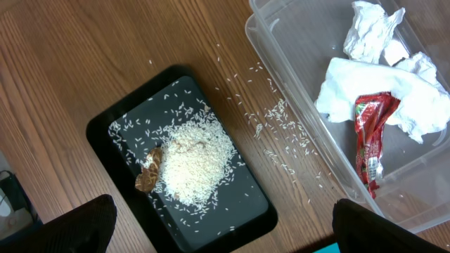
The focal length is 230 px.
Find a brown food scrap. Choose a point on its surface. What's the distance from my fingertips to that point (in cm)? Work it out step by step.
Where the fingertips would meet: pixel (223, 208), depth ≈ 9.5 cm
Brown food scrap: pixel (148, 178), depth ≈ 34.8 cm
Forward = object depth − fingertip depth = 34.8 − 9.5 = 25.3 cm
Right of the fingertips ≈ -11.8 cm
Down from the fingertips ≈ 4.3 cm
Straight-line distance = √(forward² + right² + down²) = √(25.3² + (-11.8)² + 4.3²) = 28.2 cm
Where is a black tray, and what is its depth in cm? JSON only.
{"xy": [249, 214], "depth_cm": 36.0}
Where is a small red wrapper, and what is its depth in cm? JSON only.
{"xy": [377, 105], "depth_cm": 29.5}
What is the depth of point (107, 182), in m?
0.38
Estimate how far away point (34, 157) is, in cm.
39.1
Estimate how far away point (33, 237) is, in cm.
6.0
